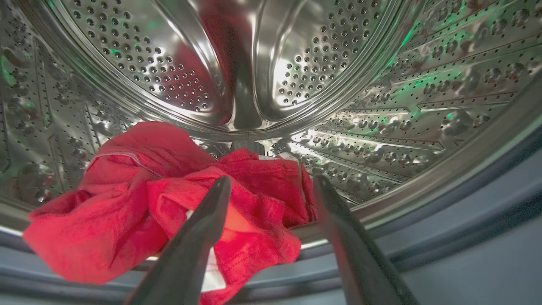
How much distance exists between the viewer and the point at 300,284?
12.7 centimetres

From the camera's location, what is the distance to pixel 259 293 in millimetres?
132

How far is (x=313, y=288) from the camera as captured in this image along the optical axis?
4.84 inches
